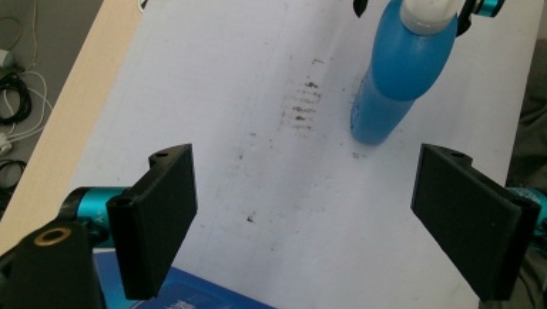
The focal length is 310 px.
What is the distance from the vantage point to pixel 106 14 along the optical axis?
0.480 metres

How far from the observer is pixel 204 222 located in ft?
1.211

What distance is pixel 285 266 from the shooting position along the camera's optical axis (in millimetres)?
345

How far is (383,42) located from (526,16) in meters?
0.290

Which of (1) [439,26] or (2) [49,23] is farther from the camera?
(2) [49,23]

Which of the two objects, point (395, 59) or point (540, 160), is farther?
point (540, 160)

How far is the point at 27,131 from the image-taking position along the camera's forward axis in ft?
3.914

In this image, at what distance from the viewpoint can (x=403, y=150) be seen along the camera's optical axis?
35.5 cm

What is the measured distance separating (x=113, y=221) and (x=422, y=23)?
7.80 inches

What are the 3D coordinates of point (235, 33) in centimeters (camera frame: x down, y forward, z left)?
(-16.2, 41.8, 5.1)

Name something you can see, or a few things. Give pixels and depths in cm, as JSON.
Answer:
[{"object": "bottle", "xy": [395, 81], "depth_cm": 21.7}]

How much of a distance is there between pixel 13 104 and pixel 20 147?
0.184 metres

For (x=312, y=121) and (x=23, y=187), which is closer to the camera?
(x=312, y=121)

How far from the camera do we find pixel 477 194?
0.253 ft

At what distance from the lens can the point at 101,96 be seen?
1.470 ft

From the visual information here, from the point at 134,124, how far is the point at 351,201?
0.962 feet

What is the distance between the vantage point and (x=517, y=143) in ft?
1.215

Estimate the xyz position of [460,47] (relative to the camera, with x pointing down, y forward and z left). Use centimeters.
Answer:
(-13.0, 37.1, -22.7)
